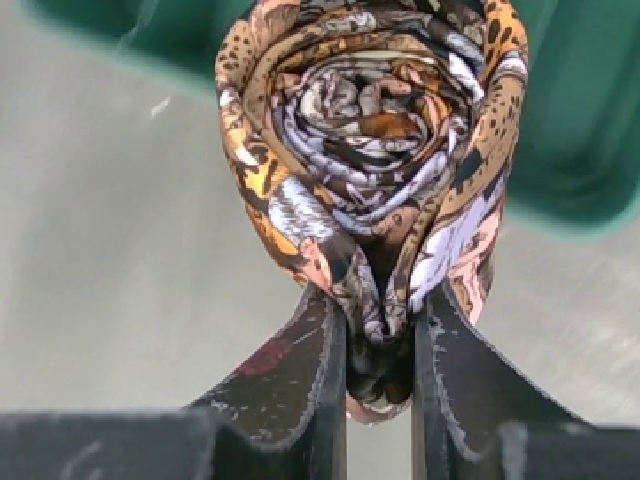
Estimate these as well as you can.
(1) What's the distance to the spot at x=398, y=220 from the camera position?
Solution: 0.126 metres
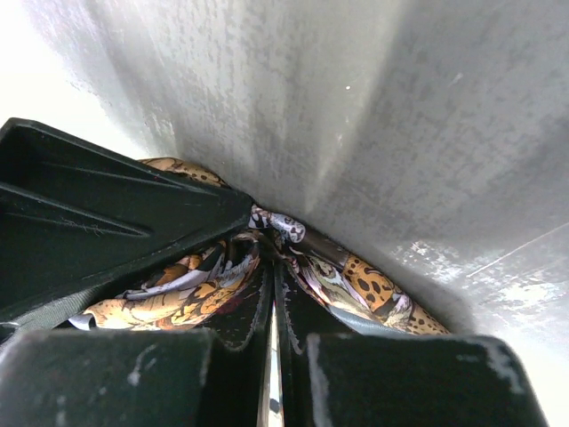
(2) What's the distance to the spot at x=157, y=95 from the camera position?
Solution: 0.114 metres
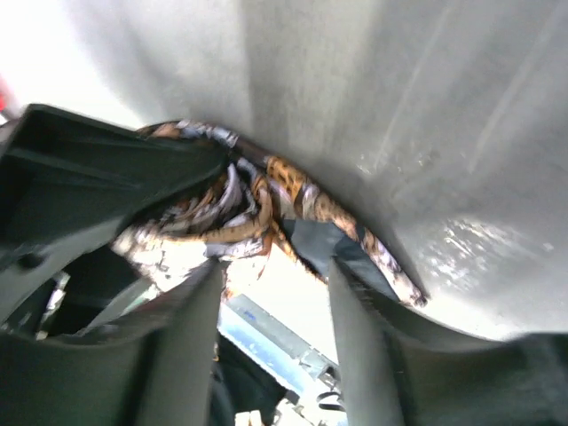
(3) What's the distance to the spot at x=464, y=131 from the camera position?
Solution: 0.079 metres
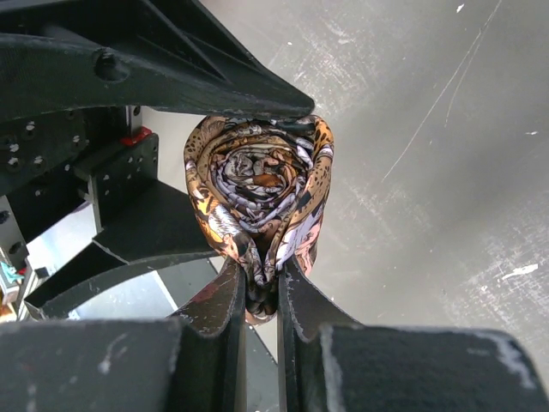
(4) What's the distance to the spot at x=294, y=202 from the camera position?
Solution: 0.128 metres
